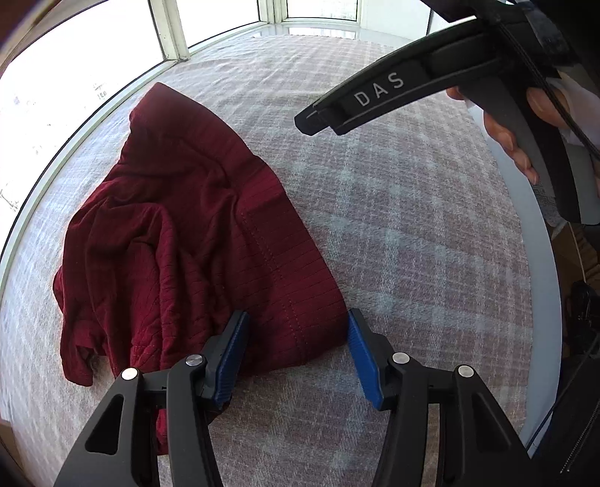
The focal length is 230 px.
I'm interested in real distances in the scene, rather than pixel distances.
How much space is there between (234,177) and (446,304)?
0.170 m

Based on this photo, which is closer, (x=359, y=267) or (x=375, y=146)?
(x=359, y=267)

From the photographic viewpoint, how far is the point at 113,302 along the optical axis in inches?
4.19

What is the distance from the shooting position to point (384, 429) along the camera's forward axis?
0.311ft

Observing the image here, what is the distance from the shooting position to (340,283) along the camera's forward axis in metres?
0.136

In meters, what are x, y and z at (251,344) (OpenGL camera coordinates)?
(-0.023, -0.047, -0.111)

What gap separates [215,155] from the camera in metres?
0.153

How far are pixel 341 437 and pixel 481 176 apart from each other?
0.266 m

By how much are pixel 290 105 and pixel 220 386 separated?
10.69 inches

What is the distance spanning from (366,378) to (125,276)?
0.489 ft

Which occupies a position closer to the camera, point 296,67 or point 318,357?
point 318,357

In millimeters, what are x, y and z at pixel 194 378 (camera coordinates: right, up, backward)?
(-35, -44, -66)

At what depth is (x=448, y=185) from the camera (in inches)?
6.67

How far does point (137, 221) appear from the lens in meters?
0.133

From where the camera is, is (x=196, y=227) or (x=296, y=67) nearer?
(x=196, y=227)

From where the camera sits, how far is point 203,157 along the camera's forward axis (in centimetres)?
15.4

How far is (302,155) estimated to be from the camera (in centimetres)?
18.6

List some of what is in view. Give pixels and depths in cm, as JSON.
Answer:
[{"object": "crumpled red garment", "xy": [179, 225], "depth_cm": 13.8}]
